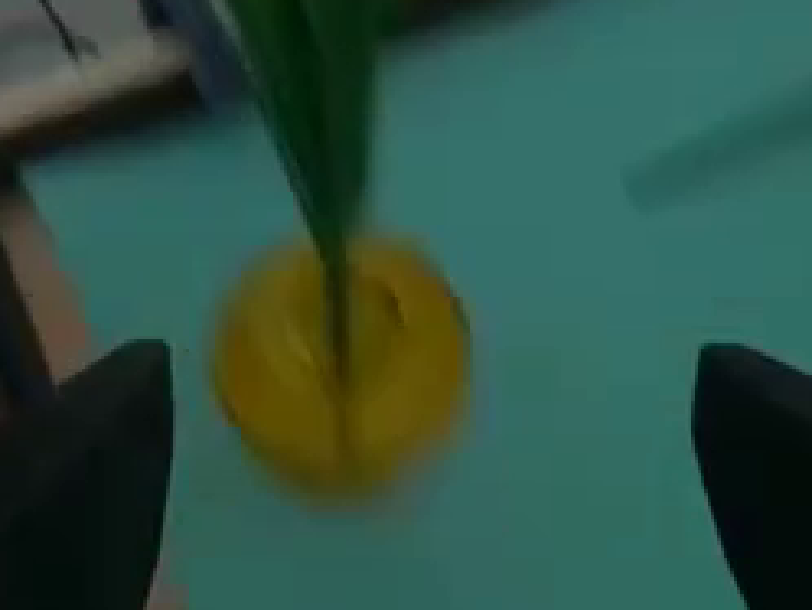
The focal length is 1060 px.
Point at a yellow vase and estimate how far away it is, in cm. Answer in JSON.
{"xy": [334, 428], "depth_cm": 28.7}
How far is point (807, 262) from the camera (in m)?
0.39
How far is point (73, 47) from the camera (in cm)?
144.9
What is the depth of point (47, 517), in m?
0.07
